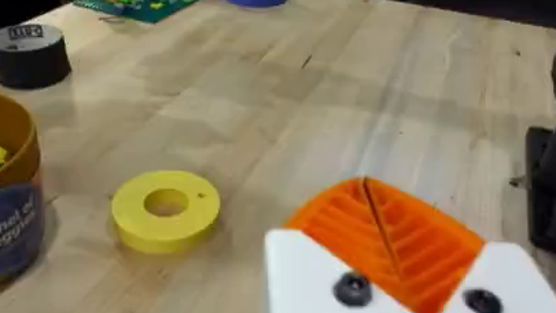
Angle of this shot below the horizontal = 35°
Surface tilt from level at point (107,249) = 0°
